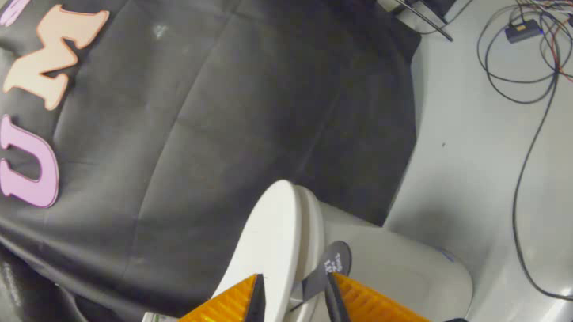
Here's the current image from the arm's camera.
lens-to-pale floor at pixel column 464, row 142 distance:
18 inches.
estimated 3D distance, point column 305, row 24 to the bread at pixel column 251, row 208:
No bread visible.
